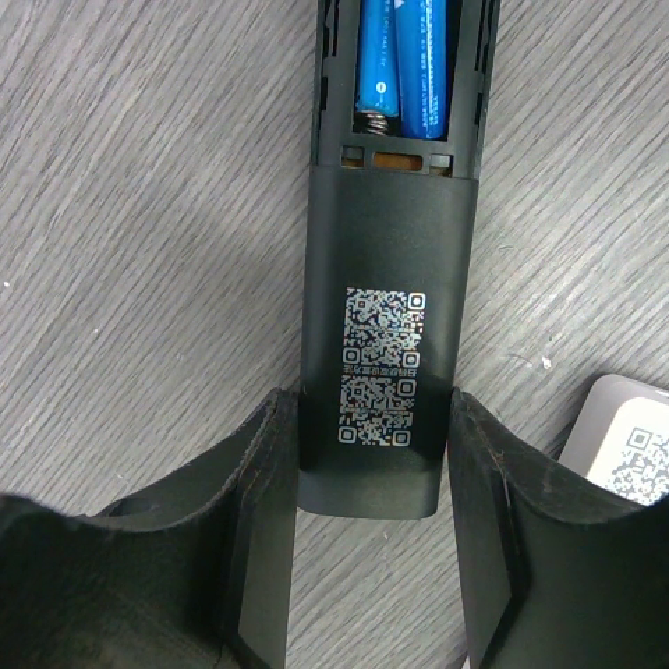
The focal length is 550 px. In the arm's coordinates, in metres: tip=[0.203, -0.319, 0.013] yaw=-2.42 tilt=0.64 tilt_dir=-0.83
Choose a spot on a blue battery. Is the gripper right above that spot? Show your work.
Blue battery: pixel (413, 66)
Where the gripper would land: (376, 404)
Gap right in the picture ~ 0.008 m
Gap up in the picture ~ 0.082 m
Picture right, in the arm's axes = (cos(yaw), sin(yaw)) = (cos(-2.42), sin(-2.42)) = (-0.751, -0.661)
Picture up, in the arm's axes = (-sin(yaw), cos(yaw)) = (0.661, -0.751)
Move = gap right * picture right + gap up * picture up = 0.008 * (-0.751, -0.661) + 0.082 * (0.661, -0.751) = (0.048, -0.067) m
Goal = tip + move = (0.203, -0.319) + (0.048, -0.067) = (0.251, -0.386) m
Length of the move = sqrt(0.048**2 + (-0.067)**2) = 0.082 m
Lined up (within 0.02 m)? 0.082 >= 0.02, so no
